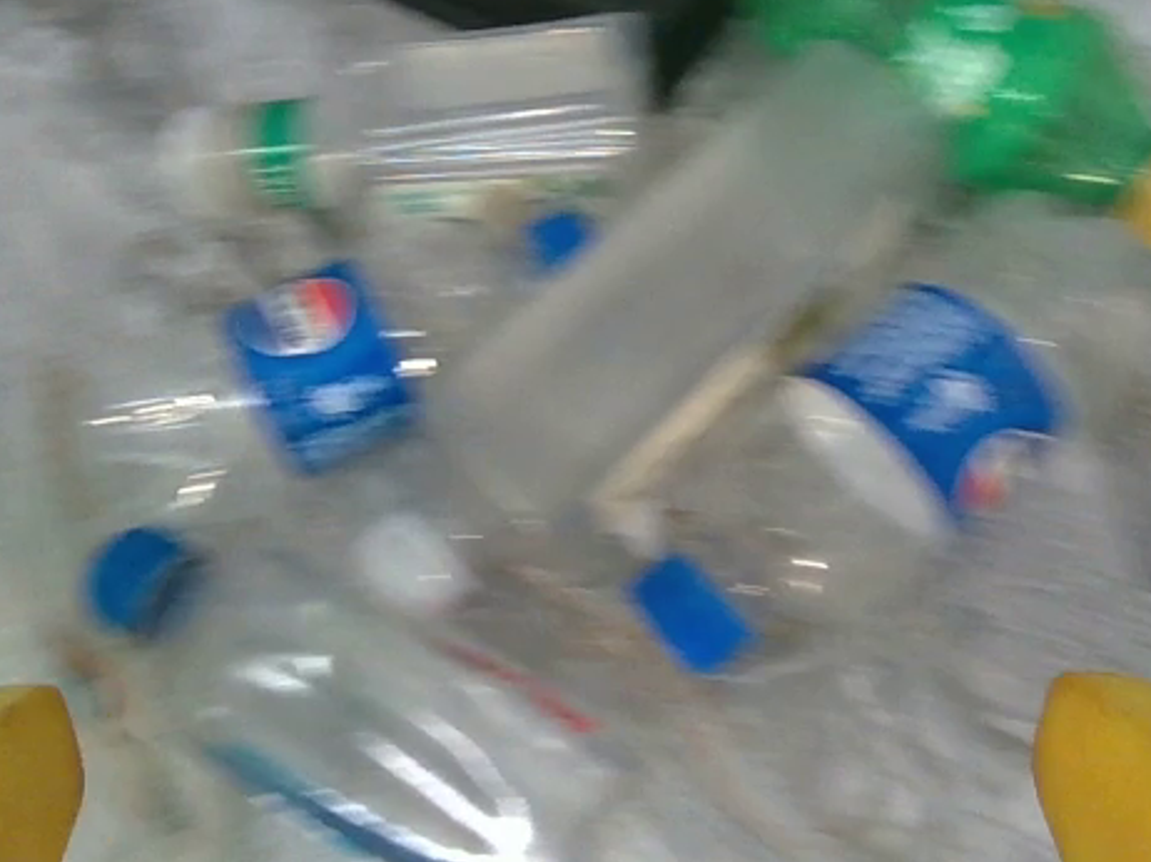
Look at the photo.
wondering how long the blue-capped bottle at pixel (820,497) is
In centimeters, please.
15.6 centimeters
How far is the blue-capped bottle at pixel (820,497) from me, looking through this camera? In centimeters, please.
23.6 centimeters
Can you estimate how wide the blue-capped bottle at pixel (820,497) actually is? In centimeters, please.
5.8 centimeters
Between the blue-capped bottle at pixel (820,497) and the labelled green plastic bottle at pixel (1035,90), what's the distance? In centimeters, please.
13.5 centimeters
